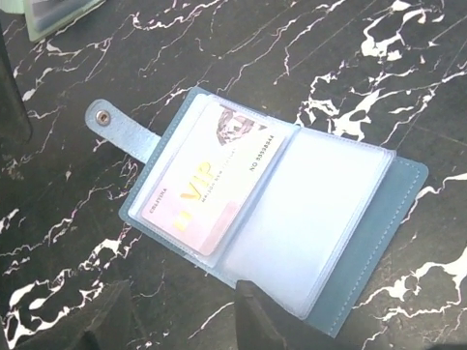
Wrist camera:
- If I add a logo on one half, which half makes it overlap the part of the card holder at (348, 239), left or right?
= right
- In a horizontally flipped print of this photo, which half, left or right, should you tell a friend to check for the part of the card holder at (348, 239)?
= left
